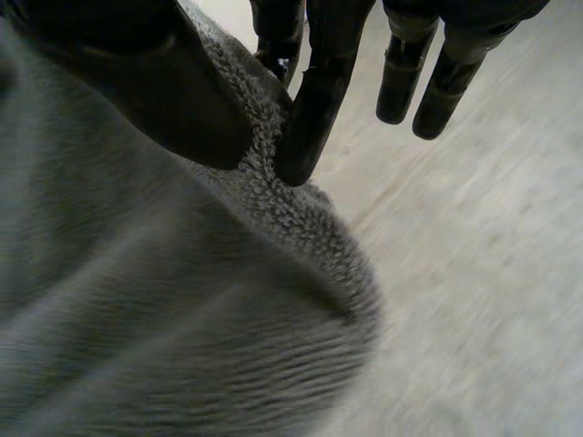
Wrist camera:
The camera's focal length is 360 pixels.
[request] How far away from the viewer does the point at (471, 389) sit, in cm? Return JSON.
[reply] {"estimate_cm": 51.8}
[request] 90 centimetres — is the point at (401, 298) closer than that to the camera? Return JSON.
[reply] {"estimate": true}
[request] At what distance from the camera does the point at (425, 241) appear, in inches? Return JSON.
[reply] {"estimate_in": 25.4}
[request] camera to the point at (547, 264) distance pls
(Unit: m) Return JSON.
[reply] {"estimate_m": 0.589}
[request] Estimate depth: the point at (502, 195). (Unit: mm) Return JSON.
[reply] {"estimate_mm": 666}
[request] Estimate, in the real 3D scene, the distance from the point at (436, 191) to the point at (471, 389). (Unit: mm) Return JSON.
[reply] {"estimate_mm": 348}
